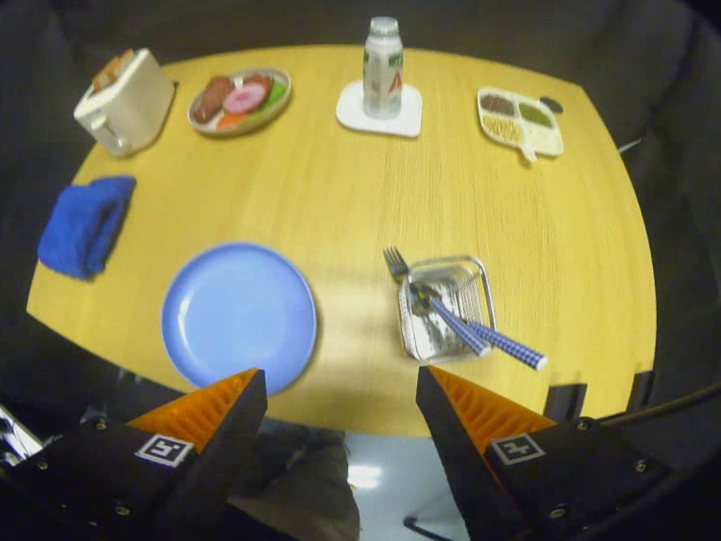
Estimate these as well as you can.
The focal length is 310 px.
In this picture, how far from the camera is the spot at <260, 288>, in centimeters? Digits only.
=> 38.1
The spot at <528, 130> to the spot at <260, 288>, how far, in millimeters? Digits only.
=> 520
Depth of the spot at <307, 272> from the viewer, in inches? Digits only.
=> 15.5
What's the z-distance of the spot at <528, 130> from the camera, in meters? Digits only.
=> 0.439
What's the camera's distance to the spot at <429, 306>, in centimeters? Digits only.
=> 35.9
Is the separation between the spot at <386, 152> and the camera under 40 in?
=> yes
